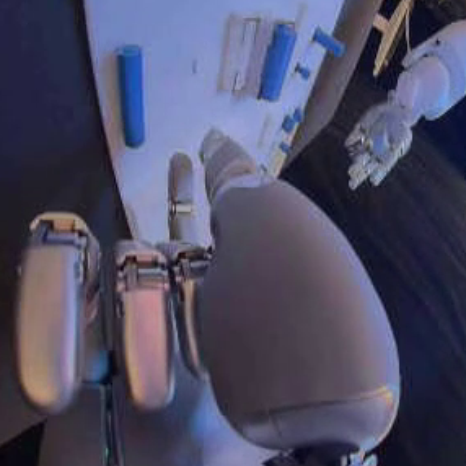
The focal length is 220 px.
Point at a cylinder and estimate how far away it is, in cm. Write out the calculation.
Location: (132, 95)
Edge pixels: (129, 46), (133, 147)
Size in the image = sqrt((133 - 129)^2 + (147 - 46)^2) = 101 px
Physical size: about 5.3 cm
Depth = focal length * physical size / size in the image = 220 * 5.3 / 101 = 11.5 cm
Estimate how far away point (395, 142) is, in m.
0.325
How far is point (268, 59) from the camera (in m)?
0.194
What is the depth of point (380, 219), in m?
0.971
